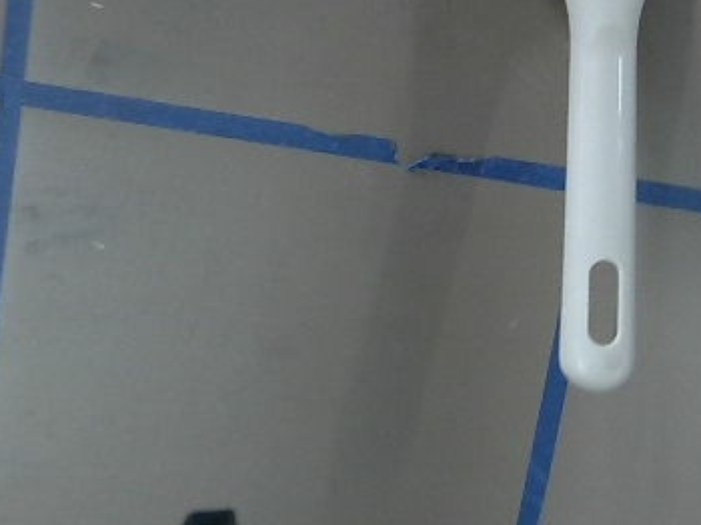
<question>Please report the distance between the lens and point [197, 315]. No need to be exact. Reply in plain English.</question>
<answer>The distance from the camera to point [197, 315] comes out to 40 cm.</answer>
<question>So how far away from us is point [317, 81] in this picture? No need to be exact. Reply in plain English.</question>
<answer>The camera is separated from point [317, 81] by 37 cm.</answer>
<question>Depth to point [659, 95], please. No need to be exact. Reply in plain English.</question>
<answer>The scene depth at point [659, 95] is 37 cm.</answer>
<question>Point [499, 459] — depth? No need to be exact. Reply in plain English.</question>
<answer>Point [499, 459] is at a depth of 41 cm.</answer>
